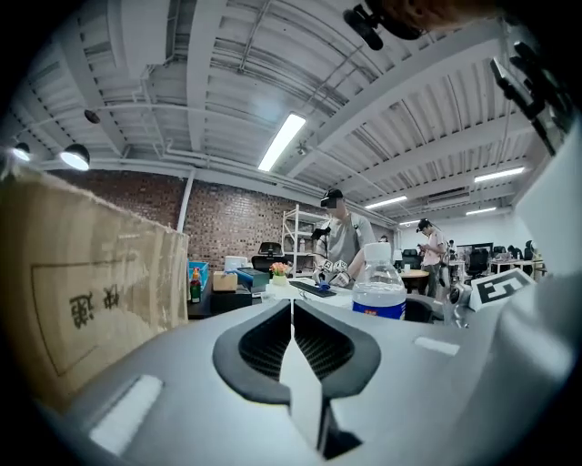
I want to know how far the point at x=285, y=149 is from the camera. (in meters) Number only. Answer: 2.427
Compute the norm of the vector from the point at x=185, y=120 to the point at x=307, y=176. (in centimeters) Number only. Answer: 284.0
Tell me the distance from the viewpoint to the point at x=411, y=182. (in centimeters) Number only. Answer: 293.5
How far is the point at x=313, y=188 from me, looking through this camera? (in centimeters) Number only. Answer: 325.1
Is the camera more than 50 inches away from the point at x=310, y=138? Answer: yes
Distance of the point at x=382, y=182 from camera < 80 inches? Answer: no
